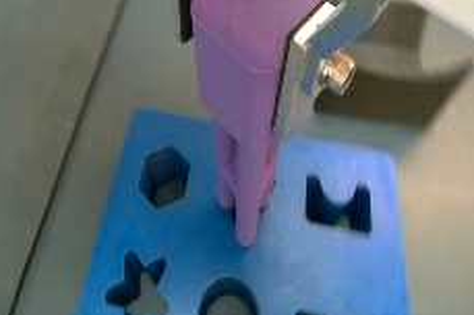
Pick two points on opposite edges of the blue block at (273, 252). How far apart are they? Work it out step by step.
True span ≈ 22.8 cm
Edge pixels: (96, 252), (402, 252)
Span in the image = 402 − 96 = 306 px
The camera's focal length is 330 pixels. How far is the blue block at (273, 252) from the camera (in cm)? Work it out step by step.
Distance = focal length × true span / span in the image = 330 × 22.8 / 306 = 24.6 cm
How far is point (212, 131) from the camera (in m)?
0.28
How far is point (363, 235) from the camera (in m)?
0.24
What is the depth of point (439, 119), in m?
0.34
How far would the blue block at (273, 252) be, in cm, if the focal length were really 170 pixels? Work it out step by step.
Distance = focal length × true span / span in the image = 170 × 22.8 / 306 = 12.7 cm
